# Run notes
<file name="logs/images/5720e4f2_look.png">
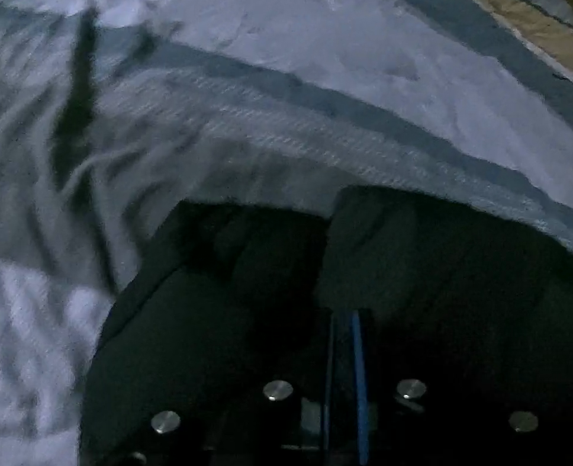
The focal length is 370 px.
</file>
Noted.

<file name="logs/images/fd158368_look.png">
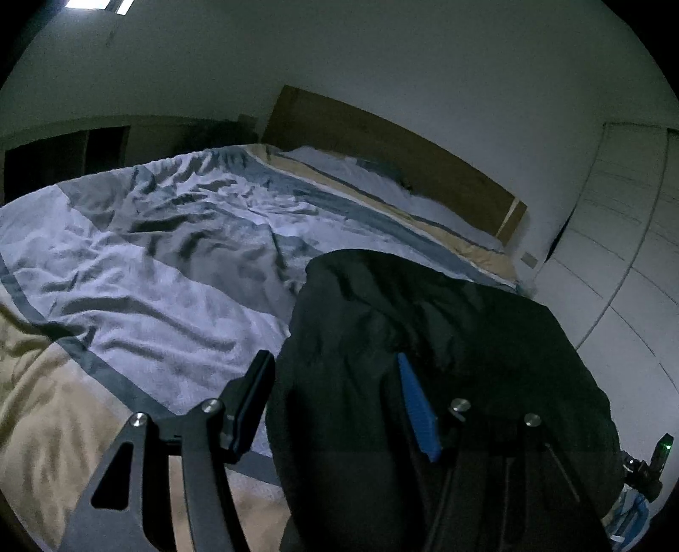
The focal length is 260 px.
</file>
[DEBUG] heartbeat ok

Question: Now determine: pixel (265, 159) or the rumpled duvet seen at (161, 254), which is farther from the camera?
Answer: Pixel (265, 159).

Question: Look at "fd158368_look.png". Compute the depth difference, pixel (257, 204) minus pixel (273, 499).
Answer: 50 centimeters.

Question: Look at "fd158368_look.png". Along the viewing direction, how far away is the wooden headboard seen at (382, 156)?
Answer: 151 centimeters.

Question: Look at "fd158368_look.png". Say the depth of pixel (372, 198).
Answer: 131 centimeters.

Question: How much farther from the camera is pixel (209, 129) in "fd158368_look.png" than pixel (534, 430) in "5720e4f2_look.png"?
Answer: 125 centimeters.

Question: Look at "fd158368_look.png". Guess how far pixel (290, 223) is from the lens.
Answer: 62 centimeters.

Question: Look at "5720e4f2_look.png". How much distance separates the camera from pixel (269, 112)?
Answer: 34 centimeters.

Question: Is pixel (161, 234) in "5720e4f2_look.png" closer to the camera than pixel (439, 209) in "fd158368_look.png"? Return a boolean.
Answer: True

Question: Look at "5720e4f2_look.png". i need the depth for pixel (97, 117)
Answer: 28 centimeters.

